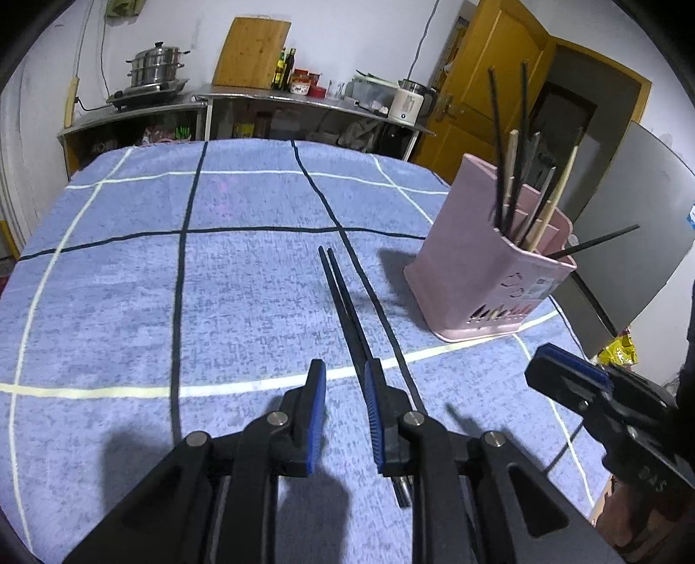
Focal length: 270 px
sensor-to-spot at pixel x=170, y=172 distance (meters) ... 0.291
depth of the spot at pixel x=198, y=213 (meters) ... 0.247
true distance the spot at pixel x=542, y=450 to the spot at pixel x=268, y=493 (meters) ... 0.255
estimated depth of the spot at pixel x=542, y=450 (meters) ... 0.168
